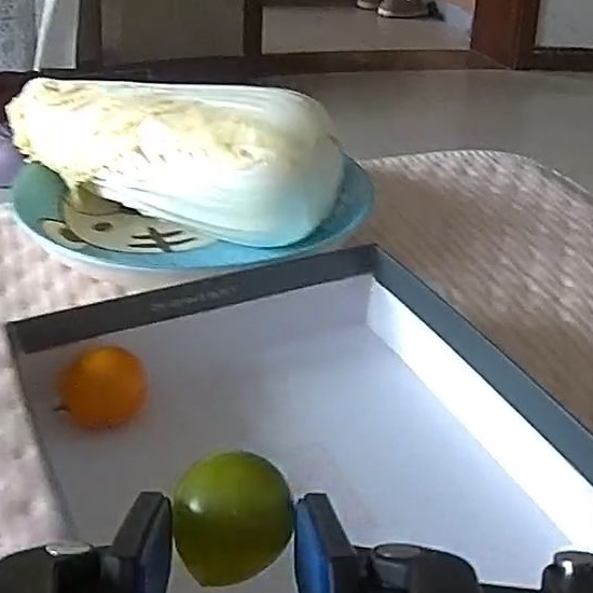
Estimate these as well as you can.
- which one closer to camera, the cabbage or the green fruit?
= green fruit
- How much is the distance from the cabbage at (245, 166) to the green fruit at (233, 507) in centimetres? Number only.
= 27.2
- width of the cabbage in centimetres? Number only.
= 7.4
